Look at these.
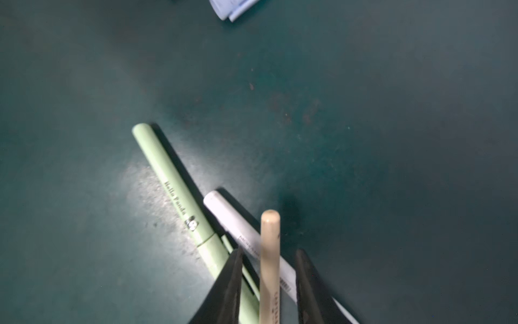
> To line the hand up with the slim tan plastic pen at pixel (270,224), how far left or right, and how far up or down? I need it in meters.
0.002 meters to the right, 0.015 meters up
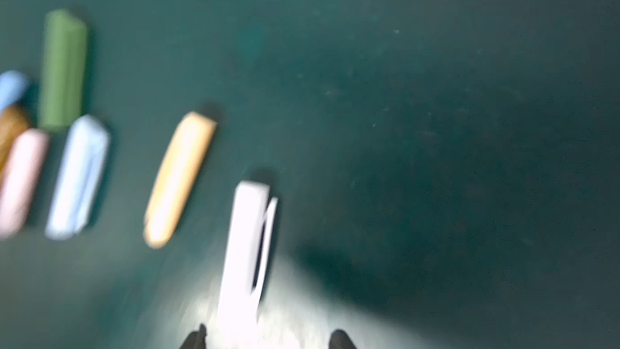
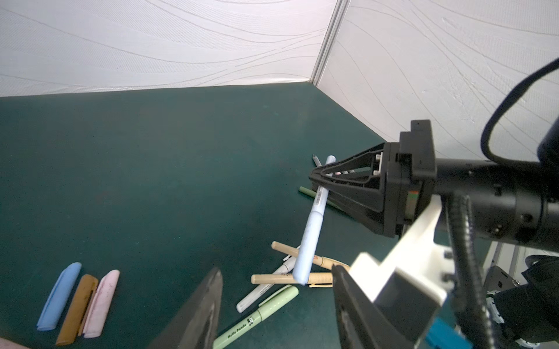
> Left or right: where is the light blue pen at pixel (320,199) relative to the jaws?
right
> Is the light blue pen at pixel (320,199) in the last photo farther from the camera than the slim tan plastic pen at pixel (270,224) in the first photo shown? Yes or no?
yes
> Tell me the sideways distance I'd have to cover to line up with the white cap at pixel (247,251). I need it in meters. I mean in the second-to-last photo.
0.007 meters to the left
